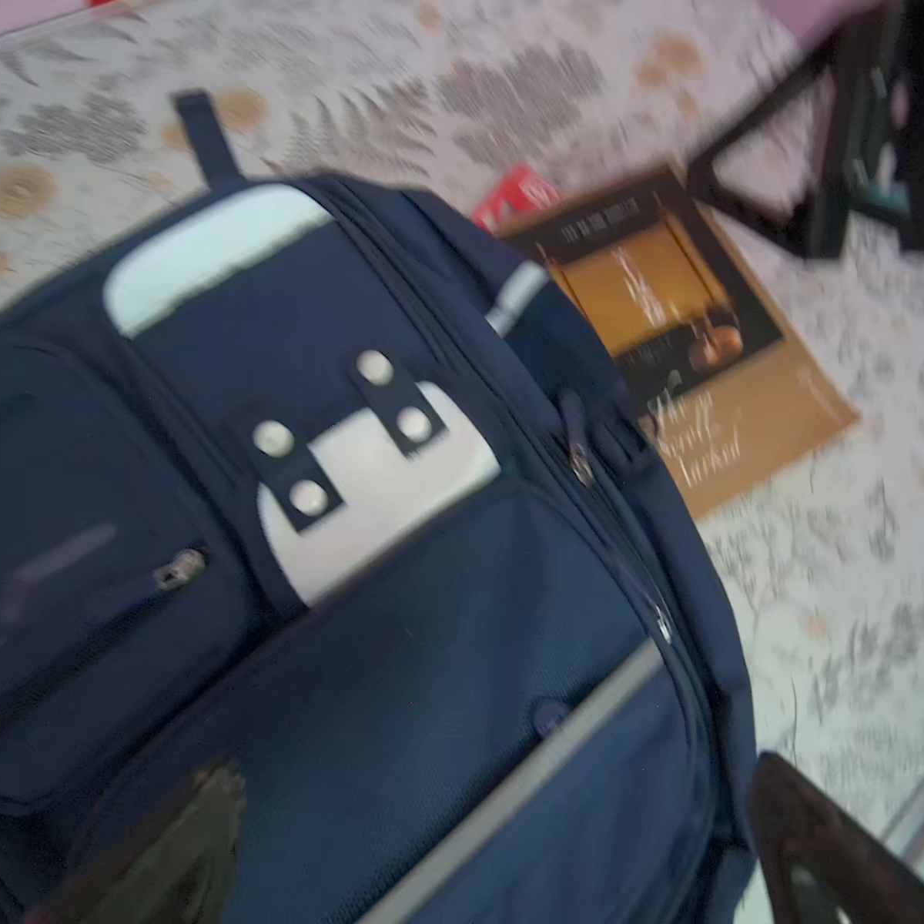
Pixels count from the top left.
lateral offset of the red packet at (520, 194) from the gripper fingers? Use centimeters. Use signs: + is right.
+2.2
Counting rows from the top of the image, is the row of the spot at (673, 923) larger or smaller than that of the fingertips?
larger
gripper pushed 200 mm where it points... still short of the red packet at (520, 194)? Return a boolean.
true
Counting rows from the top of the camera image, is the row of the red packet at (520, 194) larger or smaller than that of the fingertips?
smaller
